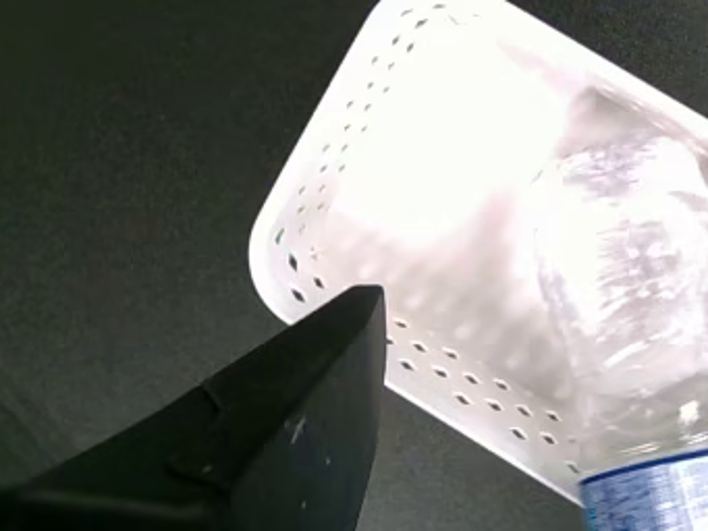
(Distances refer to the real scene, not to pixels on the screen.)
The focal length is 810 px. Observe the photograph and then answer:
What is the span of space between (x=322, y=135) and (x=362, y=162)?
0.05 meters

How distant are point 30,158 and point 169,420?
0.34 metres

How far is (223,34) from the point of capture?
34.6cm

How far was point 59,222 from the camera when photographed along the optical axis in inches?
14.99

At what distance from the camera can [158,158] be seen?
363mm

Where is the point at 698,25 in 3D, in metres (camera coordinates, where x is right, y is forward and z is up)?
(0.134, 0.294, 0.093)

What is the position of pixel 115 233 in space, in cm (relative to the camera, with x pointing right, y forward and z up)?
(-10.2, 37.4, 1.5)

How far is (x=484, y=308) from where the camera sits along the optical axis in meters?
0.33

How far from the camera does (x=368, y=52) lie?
0.28 metres

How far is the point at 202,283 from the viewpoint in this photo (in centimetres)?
36.7

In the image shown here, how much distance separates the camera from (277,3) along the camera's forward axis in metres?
0.34

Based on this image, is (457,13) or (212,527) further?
(457,13)

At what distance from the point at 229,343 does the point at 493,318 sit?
11.6cm

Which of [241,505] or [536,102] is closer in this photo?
[241,505]

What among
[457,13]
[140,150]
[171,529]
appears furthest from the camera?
[140,150]

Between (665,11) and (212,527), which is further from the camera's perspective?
(665,11)

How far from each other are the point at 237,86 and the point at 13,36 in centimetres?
10.5

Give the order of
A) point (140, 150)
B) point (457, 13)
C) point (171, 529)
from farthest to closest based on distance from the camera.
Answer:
point (140, 150) → point (457, 13) → point (171, 529)

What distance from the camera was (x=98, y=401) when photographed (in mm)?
389

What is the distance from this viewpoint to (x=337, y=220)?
1.119 ft

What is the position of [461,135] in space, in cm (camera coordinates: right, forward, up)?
(4.4, 32.4, 5.3)

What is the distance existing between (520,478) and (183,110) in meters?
0.21

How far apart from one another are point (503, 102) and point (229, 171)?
12.1 cm
